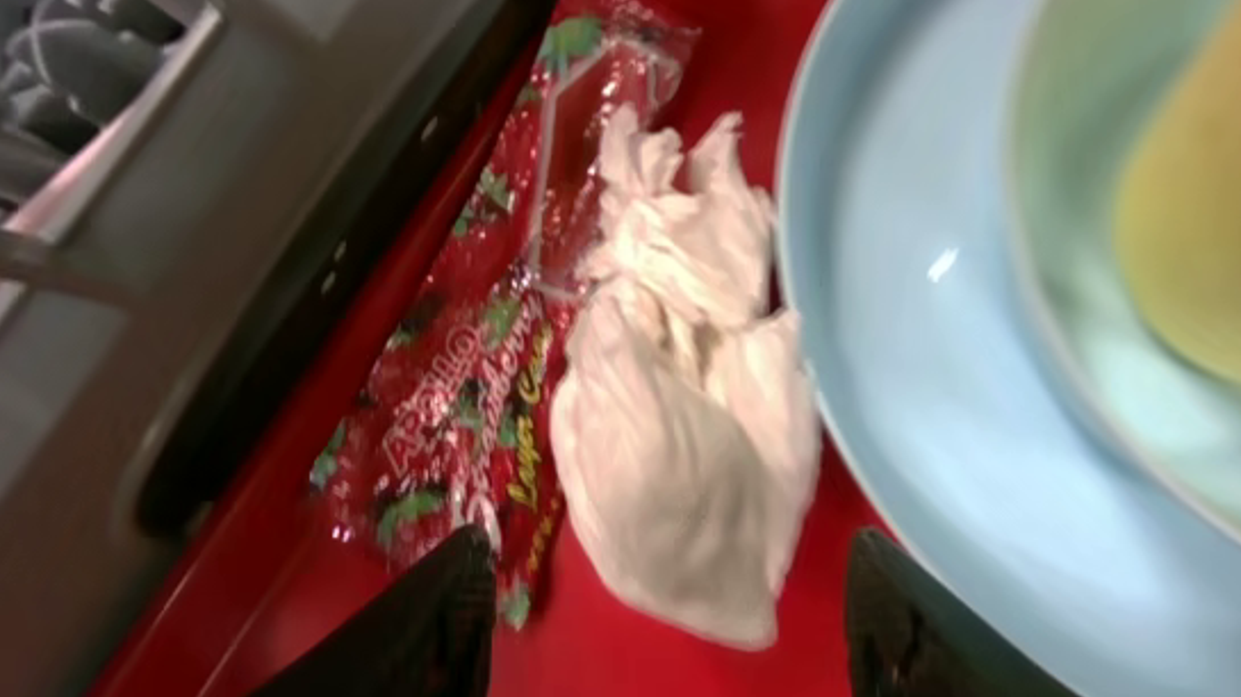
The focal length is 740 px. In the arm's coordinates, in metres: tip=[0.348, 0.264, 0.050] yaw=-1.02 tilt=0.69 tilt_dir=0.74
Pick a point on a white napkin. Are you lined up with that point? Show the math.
White napkin: pixel (686, 438)
Where the gripper would land, going straight down: (685, 546)
Error right in the picture ≈ 0.001 m
Error up in the picture ≈ 0.016 m
Picture right, in the arm's axes = (cos(yaw), sin(yaw)) = (cos(-1.02), sin(-1.02)) = (0.523, -0.852)
Picture up, in the arm's axes = (-sin(yaw), cos(yaw)) = (0.852, 0.523)
Move = error right * picture right + error up * picture up = 0.001 * (0.523, -0.852) + 0.016 * (0.852, 0.523) = (0.014, 0.008) m
Target = tip + move = (0.348, 0.264) + (0.014, 0.008) = (0.362, 0.272) m
Length of the move = sqrt(0.014^2 + 0.008^2) = 0.016 m
Lined up (within 0.02 m)? 0.016 < 0.02, so yes
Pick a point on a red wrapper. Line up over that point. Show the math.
Red wrapper: pixel (433, 463)
Where the gripper would land, going straight down: (685, 546)
Error right in the picture ≈ -0.056 m
Error up in the picture ≈ 0.013 m
Picture right, in the arm's axes = (cos(yaw), sin(yaw)) = (cos(-1.02), sin(-1.02)) = (0.523, -0.852)
Picture up, in the arm's axes = (-sin(yaw), cos(yaw)) = (0.852, 0.523)
Move = error right * picture right + error up * picture up = -0.056 * (0.523, -0.852) + 0.013 * (0.852, 0.523) = (-0.018, 0.055) m
Target = tip + move = (0.348, 0.264) + (-0.018, 0.055) = (0.330, 0.319) m
Length of the move = sqrt((-0.018)^2 + 0.055^2) = 0.058 m
Already lined up (within 0.02 m)? 0.058 >= 0.02, so no
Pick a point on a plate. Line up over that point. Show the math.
Plate: pixel (1153, 613)
Where the gripper would land, going straight down: (685, 546)
Error right in the picture ≈ 0.077 m
Error up in the picture ≈ -0.012 m
Picture right, in the arm's axes = (cos(yaw), sin(yaw)) = (cos(-1.02), sin(-1.02)) = (0.523, -0.852)
Picture up, in the arm's axes = (-sin(yaw), cos(yaw)) = (0.852, 0.523)
Move = error right * picture right + error up * picture up = 0.077 * (0.523, -0.852) + (-0.012) * (0.852, 0.523) = (0.030, -0.072) m
Target = tip + move = (0.348, 0.264) + (0.030, -0.072) = (0.378, 0.192) m
Length of the move = sqrt(0.030^2 + (-0.072)^2) = 0.078 m
Already lined up (within 0.02 m)? 0.078 >= 0.02, so no
